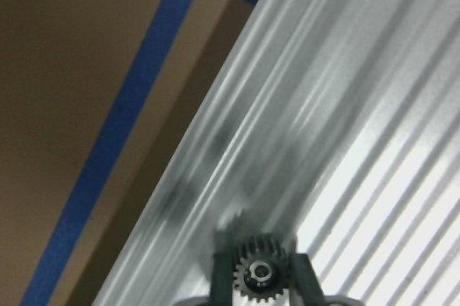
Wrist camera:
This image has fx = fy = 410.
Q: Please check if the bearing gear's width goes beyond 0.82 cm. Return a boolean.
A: true
